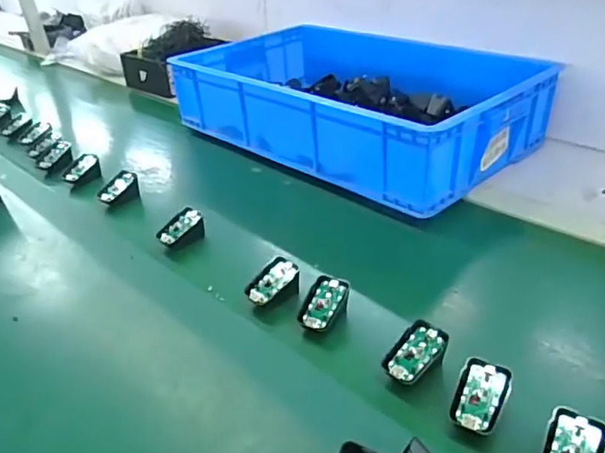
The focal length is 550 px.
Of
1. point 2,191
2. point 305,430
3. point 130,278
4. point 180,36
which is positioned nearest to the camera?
point 305,430

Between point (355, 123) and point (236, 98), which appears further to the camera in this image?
point (236, 98)

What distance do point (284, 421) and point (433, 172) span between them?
0.404 meters

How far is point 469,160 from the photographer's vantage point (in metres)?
0.820

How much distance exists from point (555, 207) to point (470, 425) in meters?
0.447

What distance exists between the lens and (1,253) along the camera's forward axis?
85.1 cm

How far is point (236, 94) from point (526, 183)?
0.529 m

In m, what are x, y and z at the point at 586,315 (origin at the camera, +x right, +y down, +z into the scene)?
(0.453, 0.142, 0.874)

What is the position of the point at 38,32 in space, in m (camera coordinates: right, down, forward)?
(-0.888, -0.654, 1.839)

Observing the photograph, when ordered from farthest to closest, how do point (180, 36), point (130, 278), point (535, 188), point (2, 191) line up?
1. point (180, 36)
2. point (2, 191)
3. point (535, 188)
4. point (130, 278)

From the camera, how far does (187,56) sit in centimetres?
117.3

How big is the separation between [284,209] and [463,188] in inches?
11.85

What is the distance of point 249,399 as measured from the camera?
1.856 feet

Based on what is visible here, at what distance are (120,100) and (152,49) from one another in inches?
10.63

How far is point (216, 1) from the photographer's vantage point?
163.2 centimetres

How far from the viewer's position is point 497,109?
814 millimetres

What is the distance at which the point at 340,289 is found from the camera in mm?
642

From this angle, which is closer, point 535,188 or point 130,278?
point 130,278

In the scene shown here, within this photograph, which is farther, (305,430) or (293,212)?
(293,212)

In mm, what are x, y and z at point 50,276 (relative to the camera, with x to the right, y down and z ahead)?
(-357, 70, 775)

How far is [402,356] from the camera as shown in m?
0.561

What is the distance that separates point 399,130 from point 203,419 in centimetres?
44.8

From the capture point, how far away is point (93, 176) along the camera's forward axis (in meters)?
1.010
